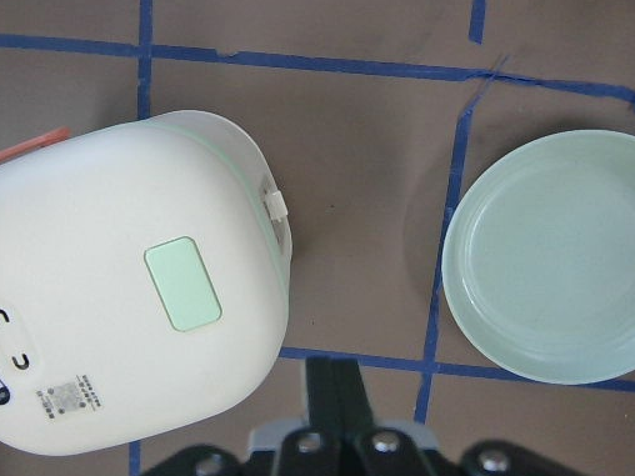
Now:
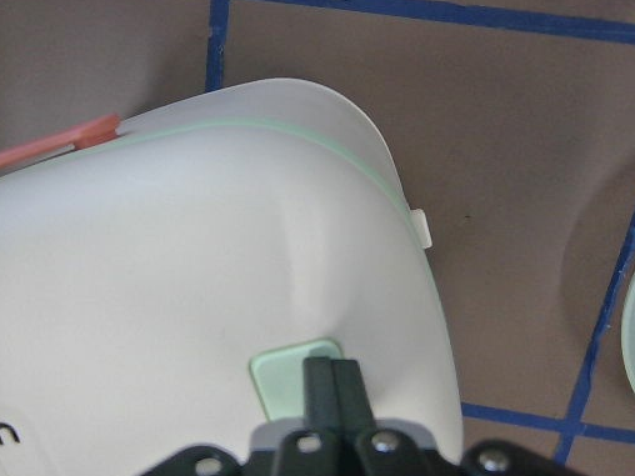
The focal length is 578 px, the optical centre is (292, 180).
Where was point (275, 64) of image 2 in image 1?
[186, 103]
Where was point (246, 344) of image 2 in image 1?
[139, 243]
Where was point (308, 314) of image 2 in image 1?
[173, 223]
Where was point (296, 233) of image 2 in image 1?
[165, 178]
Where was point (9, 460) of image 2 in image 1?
[2, 334]
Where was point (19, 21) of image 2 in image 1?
[0, 80]
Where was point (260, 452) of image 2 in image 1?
on the gripper
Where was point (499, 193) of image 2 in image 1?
[351, 187]
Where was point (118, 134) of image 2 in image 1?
[68, 137]
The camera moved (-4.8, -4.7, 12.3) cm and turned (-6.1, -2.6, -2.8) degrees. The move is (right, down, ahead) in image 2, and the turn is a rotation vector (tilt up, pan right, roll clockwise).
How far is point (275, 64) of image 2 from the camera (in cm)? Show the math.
In image 1: (186, 103)
Lens distortion: small
With the camera's turn undone = (186, 103) rotated by (6.1, 2.6, 2.8) degrees = (216, 35)
Disparity in x = 216 − 275 = -59 px
Pixels from centre = 216 − 292 = -76 px
Depth = (focal length × move right − pixels from centre × move ahead) ÷ disparity = (578 × (-4.8) − (-76) × 12.3) ÷ (-59) = (-2774.4 − (-934.8)) ÷ (-59) = -1839.6 ÷ (-59) = 31.2 cm
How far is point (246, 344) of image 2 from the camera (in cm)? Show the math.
In image 1: (139, 243)
Lens distortion: small
With the camera's turn undone = (139, 243) rotated by (6.1, 2.6, 2.8) degrees = (166, 174)
Disparity in y = 174 − 344 = -170 px
Pixels from centre = 174 − 180 = -6 px
Depth = (focal length × move down − pixels from centre × move ahead) ÷ disparity = (578 × (-4.7) − (-6) × 12.3) ÷ (-170) = (-2716.6 − (-73.8)) ÷ (-170) = -2642.8 ÷ (-170) = 15.5 cm
